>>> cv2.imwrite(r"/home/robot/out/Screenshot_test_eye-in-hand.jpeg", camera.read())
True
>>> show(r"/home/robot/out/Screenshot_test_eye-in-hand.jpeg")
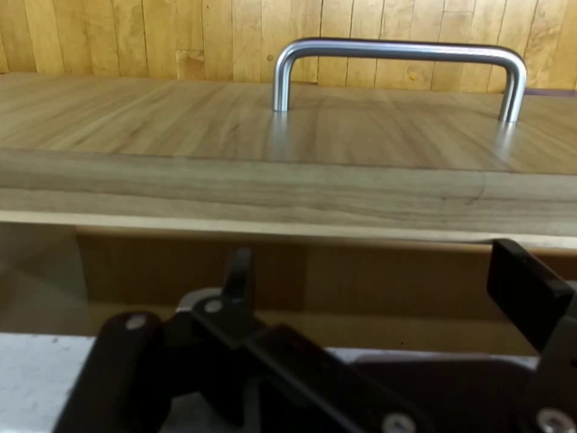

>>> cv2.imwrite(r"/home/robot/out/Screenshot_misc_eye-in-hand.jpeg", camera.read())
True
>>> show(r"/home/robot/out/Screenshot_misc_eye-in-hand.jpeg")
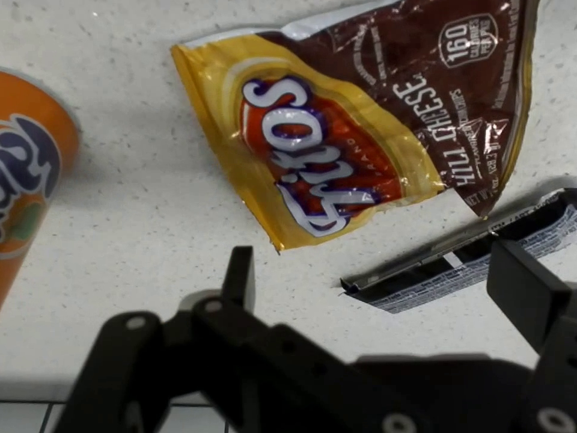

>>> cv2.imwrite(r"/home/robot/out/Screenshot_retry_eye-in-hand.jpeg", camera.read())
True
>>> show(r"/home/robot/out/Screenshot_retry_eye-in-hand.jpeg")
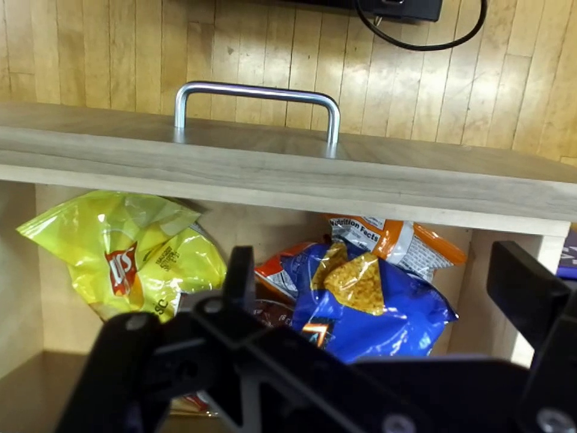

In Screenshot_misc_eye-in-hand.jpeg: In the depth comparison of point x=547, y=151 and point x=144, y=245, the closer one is point x=547, y=151.
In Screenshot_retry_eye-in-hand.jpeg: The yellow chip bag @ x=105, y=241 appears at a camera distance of 30.2 centimeters.
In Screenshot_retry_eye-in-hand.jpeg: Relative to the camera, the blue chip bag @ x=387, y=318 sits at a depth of 26.3 centimeters.
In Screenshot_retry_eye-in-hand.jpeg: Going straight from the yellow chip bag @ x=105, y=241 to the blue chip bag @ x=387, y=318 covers 19.4 centimeters.
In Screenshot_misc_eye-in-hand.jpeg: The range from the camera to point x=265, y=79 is 17.2 centimeters.
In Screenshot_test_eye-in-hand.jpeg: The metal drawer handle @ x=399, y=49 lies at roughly 18.1 centimeters from the camera.
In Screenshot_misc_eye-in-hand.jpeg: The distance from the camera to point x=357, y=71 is 16.3 centimeters.
